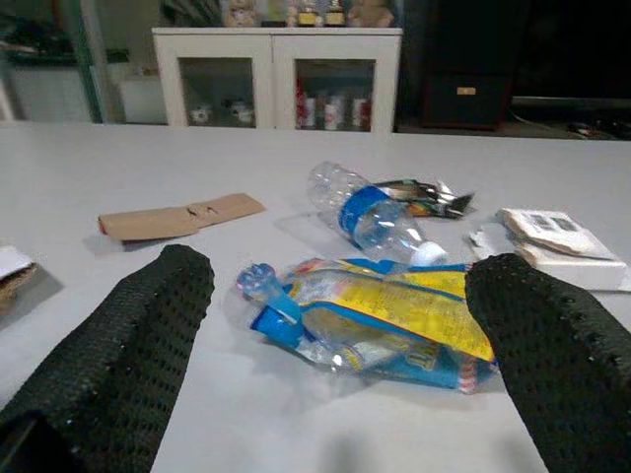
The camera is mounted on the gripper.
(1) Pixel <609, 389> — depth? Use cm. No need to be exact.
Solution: About 6 centimeters.
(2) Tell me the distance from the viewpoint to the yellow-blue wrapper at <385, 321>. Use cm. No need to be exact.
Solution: It's roughly 21 centimeters from the lens.
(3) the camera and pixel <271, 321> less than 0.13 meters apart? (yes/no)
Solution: no
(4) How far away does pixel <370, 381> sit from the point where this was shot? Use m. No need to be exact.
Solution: Estimated at 0.22 meters.
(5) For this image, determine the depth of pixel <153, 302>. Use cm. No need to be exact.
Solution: 7 centimeters or so.
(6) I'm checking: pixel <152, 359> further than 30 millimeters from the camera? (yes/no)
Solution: yes
